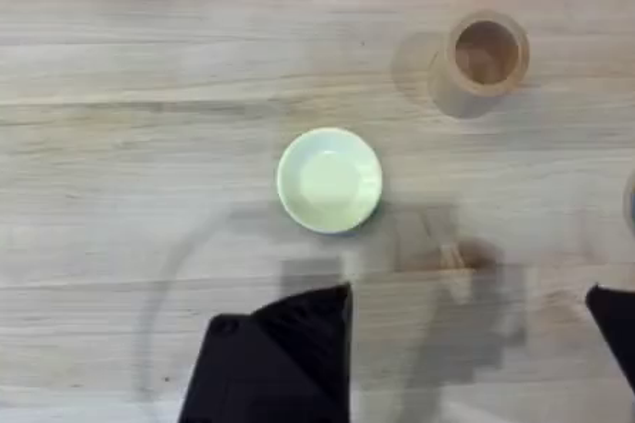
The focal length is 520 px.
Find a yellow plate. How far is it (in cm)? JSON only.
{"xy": [328, 170], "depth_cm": 39.8}
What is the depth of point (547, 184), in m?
0.410
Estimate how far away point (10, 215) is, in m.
0.392
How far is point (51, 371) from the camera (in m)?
0.393
